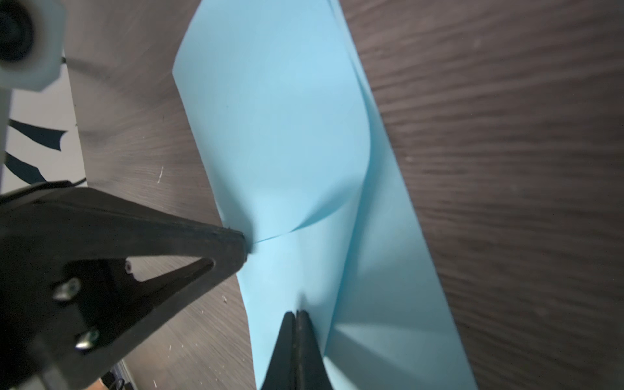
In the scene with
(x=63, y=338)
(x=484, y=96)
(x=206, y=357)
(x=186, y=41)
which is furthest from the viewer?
(x=206, y=357)

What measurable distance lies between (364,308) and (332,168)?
0.046 meters

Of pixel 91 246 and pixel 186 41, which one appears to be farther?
pixel 186 41

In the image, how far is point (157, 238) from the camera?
0.279 feet

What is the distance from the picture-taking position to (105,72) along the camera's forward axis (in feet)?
0.813

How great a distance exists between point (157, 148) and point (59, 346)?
0.449 feet

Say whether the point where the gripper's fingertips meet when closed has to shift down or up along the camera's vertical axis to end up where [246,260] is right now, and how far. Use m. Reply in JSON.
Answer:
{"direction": "up", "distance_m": 0.020}

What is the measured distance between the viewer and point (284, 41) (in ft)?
0.251

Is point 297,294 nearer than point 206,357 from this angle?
Yes

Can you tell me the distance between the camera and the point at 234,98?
0.100 meters

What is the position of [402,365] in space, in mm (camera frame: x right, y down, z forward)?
(32, 49, 68)

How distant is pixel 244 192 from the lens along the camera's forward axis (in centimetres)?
10.6

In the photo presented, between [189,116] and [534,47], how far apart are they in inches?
5.72

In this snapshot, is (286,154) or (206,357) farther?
(206,357)

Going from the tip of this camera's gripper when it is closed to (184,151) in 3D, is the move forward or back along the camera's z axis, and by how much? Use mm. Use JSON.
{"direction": "forward", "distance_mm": 50}

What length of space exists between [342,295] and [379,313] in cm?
1.3

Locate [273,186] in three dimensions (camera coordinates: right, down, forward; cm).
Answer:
(-1.1, -0.4, 9.2)

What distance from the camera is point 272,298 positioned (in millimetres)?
104

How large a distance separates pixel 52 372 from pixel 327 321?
0.097m

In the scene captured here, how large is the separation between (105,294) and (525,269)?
0.440ft

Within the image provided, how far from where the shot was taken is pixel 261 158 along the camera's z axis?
9.4cm

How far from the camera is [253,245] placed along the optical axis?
0.108 metres

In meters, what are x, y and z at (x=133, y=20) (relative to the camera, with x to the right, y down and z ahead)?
(-0.132, -0.131, 0.173)

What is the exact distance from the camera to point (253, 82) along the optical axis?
0.294ft

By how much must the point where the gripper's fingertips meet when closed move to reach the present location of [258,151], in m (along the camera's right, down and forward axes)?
(-0.017, -0.069, 0.000)

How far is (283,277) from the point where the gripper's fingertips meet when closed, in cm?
1.8

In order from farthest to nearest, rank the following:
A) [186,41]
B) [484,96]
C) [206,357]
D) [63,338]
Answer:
[206,357], [186,41], [63,338], [484,96]
